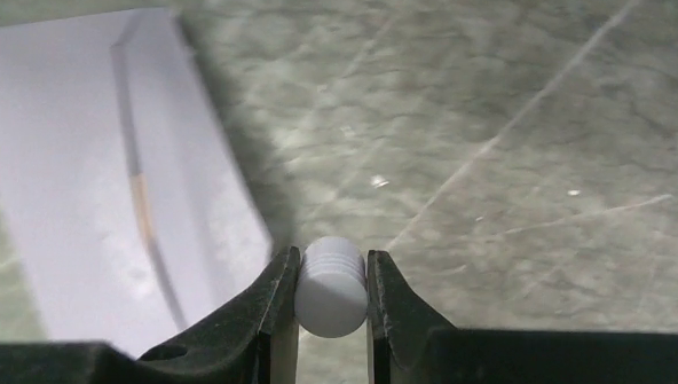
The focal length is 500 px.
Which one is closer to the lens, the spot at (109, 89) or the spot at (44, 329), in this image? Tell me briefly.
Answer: The spot at (109, 89), it seems.
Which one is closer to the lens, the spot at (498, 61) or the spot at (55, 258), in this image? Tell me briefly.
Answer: The spot at (498, 61), it seems.
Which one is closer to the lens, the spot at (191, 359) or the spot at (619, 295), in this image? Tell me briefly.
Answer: The spot at (191, 359), it seems.
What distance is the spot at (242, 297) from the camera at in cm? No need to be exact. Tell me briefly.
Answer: Maybe 11 cm.
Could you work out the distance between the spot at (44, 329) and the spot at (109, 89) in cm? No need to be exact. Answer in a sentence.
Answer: It's about 16 cm.
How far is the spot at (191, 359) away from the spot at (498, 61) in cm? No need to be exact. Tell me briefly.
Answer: Best guess: 20 cm.
